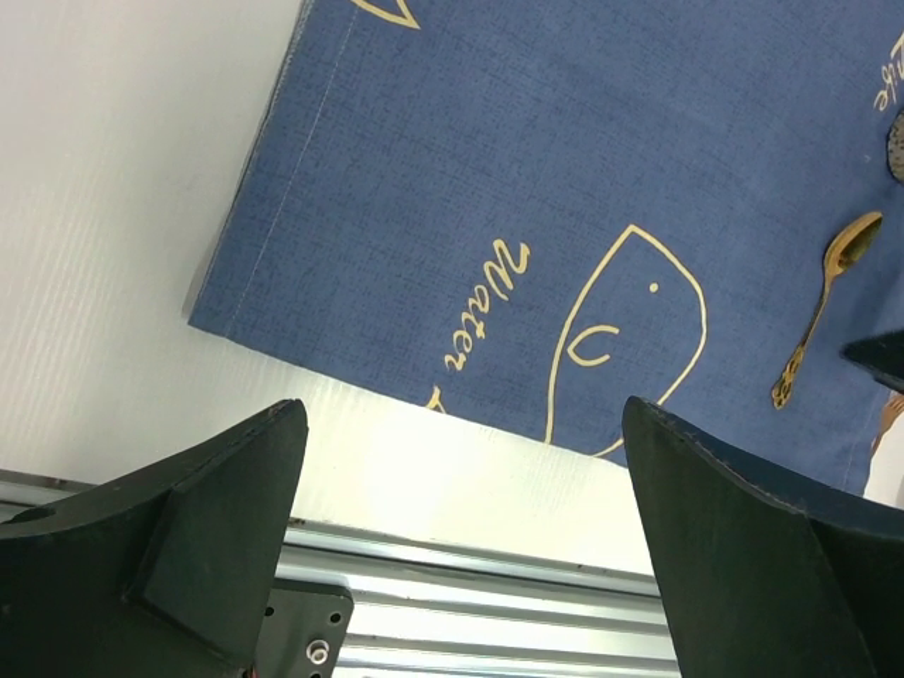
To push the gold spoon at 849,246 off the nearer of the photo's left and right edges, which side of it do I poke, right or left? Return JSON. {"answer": "left"}
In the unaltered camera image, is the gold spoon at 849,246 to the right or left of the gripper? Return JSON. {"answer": "right"}
